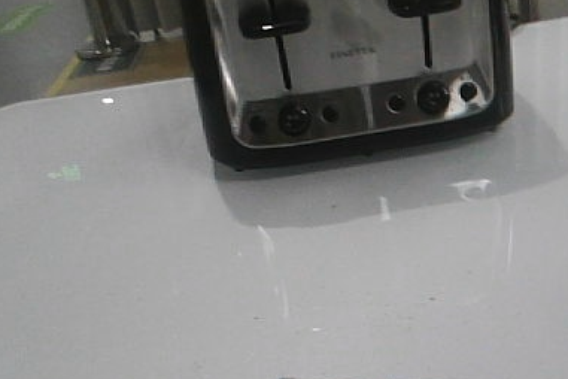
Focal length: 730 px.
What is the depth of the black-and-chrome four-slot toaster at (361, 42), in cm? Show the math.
Physical span ≈ 25.1 cm
Opposite edges: (191, 59), (507, 28)
Apparent span = √((507 − 191)² + (59 − 28)²) = 318 px
Depth = focal length × physical span / apparent span = 730 × 25.1 / 318 = 57.6 cm
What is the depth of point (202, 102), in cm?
59.3
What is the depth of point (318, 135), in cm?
59.7
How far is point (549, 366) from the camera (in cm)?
38.5
